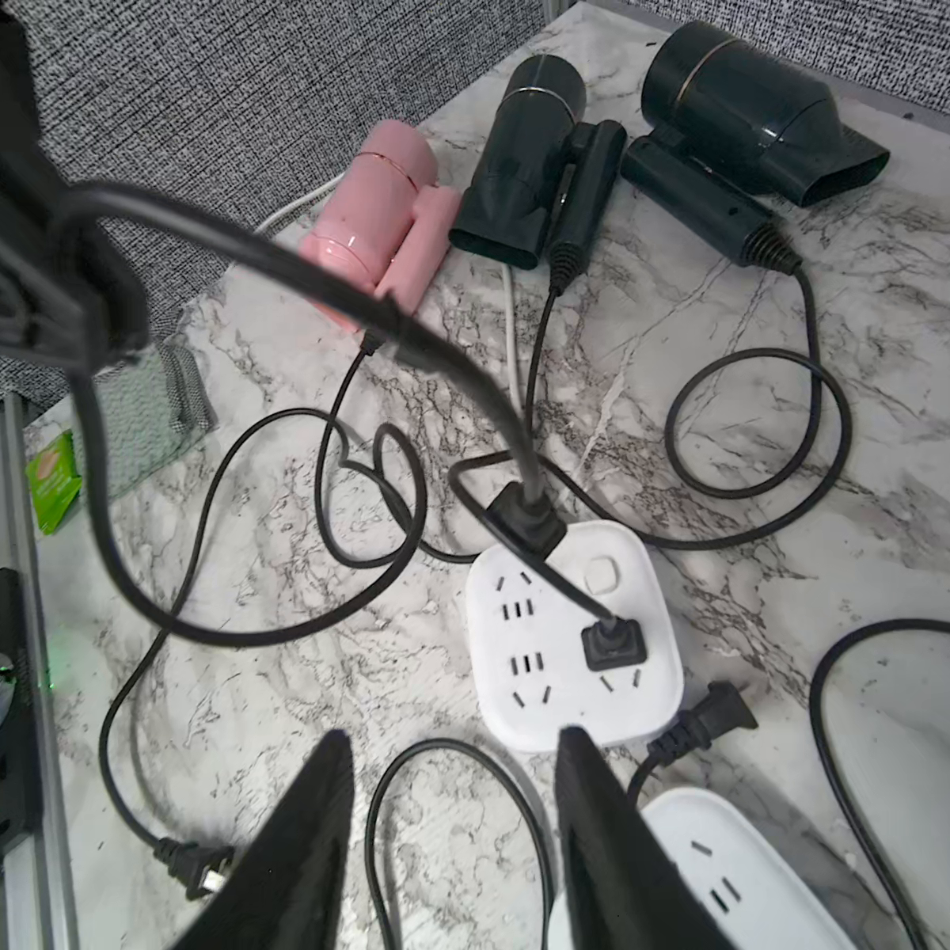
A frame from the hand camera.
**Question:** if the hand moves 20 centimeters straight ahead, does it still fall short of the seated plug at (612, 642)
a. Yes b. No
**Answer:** b. No

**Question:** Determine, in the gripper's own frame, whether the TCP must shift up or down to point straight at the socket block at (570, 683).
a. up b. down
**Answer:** b. down

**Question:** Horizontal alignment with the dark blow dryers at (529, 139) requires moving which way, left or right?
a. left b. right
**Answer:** b. right

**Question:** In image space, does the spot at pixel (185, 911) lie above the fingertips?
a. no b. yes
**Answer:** a. no

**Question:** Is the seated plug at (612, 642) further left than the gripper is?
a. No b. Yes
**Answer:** a. No

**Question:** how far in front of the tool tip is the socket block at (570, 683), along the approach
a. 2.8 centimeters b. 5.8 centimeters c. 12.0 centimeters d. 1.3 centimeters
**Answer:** c. 12.0 centimeters

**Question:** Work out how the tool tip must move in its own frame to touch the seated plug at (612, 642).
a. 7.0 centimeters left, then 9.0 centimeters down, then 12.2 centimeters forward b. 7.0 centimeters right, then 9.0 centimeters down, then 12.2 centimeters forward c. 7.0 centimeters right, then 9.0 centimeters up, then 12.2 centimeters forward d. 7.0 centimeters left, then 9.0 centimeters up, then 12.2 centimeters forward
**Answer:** b. 7.0 centimeters right, then 9.0 centimeters down, then 12.2 centimeters forward

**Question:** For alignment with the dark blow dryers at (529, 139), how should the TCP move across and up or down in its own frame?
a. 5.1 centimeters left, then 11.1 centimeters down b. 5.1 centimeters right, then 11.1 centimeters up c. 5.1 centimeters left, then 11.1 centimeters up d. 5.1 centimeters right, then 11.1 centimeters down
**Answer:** b. 5.1 centimeters right, then 11.1 centimeters up

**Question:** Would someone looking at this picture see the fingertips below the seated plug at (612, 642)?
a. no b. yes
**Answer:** b. yes

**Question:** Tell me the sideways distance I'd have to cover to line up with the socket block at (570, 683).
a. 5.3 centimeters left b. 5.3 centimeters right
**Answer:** b. 5.3 centimeters right

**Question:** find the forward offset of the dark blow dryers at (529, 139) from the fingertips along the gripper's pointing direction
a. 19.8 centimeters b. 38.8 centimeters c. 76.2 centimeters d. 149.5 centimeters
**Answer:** b. 38.8 centimeters

